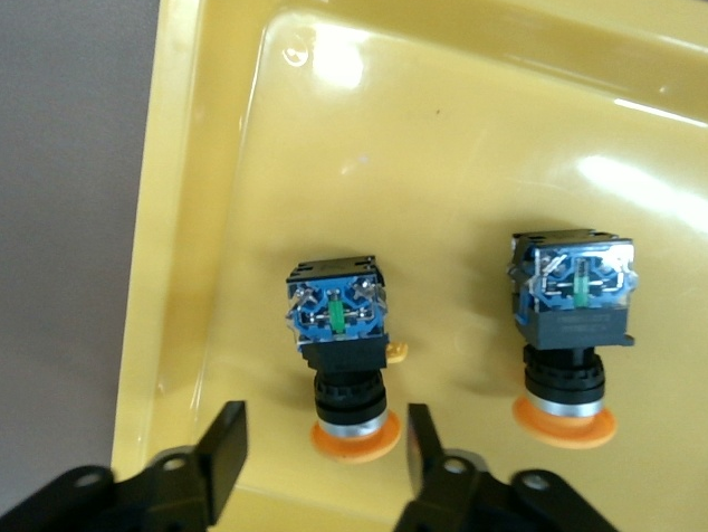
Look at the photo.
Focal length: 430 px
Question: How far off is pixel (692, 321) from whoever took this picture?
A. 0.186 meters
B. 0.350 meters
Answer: A

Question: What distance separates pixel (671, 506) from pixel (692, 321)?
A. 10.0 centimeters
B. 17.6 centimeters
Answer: A

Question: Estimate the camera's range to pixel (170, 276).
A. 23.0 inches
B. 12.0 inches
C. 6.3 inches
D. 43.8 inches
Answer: C

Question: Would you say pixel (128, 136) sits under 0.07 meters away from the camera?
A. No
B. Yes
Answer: A

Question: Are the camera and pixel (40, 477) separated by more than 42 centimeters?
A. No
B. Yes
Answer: A

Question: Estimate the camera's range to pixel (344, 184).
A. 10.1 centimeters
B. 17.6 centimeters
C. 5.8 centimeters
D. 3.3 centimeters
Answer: B

